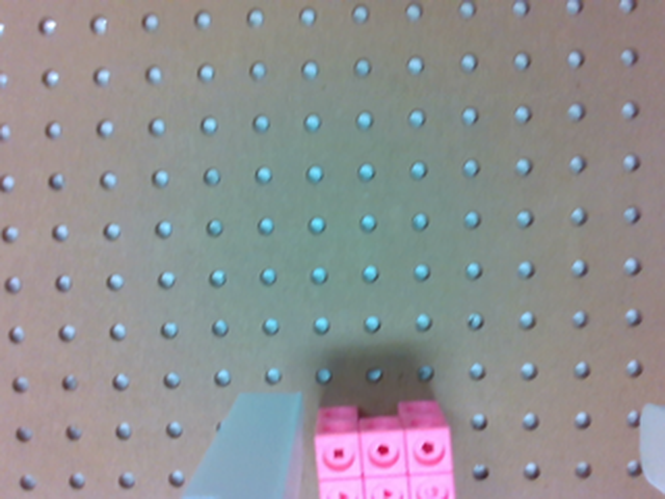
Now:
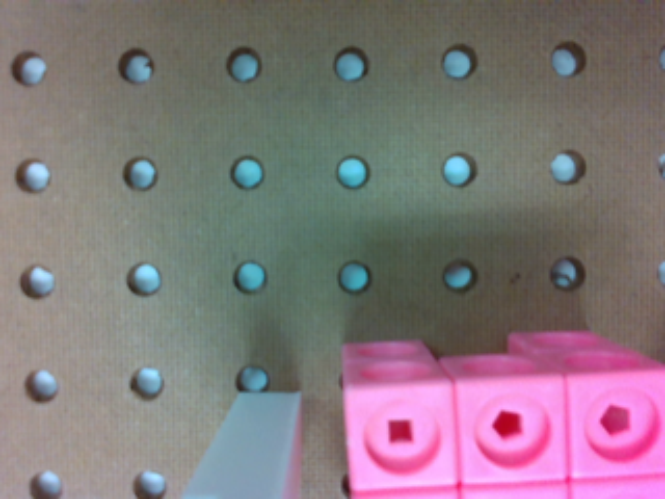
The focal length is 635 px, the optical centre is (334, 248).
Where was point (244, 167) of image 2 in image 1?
[269, 323]
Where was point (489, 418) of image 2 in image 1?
[375, 447]
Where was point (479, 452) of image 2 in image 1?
[370, 462]
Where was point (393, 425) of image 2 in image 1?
[336, 450]
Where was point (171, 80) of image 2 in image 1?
[234, 284]
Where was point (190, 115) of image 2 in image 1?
[243, 300]
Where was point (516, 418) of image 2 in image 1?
[387, 447]
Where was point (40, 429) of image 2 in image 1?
[173, 451]
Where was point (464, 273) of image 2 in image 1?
[377, 372]
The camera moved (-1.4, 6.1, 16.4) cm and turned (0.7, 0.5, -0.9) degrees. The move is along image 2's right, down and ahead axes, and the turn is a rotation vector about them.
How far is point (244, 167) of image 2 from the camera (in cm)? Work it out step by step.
In image 1: (269, 323)
Lens distortion: small
With the camera's turn undone = (269, 323) rotated by (-0.7, -0.5, 0.9) degrees = (262, 330)
Parallax in y = 330 − 167 = 163 px
Pixels from centre = 330 − 248 = 82 px
Depth = (focal length × move down − pixels from centre × move ahead) ÷ parallax = (635 × 6.1 − 82 × 16.4) ÷ 163 = (3873.5 − 1344.8) ÷ 163 = 2528.7 ÷ 163 = 15.5 cm
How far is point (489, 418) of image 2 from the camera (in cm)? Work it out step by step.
In image 1: (375, 447)
Lens distortion: small
With the camera's turn undone = (375, 447) rotated by (-0.7, -0.5, 0.9) degrees = (366, 456)
Parallax in x = 366 − 489 = -123 px
Pixels from centre = 366 − 334 = 32 px
Depth = (focal length × move right − pixels from centre × move ahead) ÷ parallax = (635 × (-1.4) − 32 × 16.4) ÷ (-123) = (-889 − 524.8) ÷ (-123) = -1413.8 ÷ (-123) = 11.5 cm
